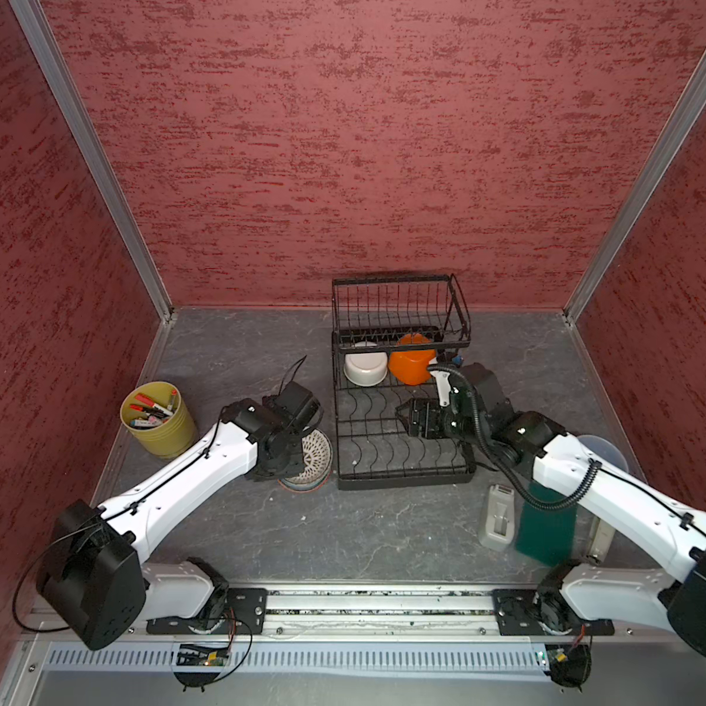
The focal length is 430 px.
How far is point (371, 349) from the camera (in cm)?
83.0
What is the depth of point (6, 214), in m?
0.693
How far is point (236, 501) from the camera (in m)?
0.883
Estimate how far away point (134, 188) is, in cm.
98.9
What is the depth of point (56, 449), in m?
0.809
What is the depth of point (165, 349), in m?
1.159
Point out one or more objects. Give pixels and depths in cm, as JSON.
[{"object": "yellow-green pen cup", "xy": [155, 413], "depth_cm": 90.4}]
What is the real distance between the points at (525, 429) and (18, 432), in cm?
81.0
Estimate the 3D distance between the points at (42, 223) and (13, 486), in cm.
46.5
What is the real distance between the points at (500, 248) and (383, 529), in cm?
75.0
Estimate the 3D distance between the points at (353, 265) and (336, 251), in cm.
6.5
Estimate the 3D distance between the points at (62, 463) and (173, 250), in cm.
56.9
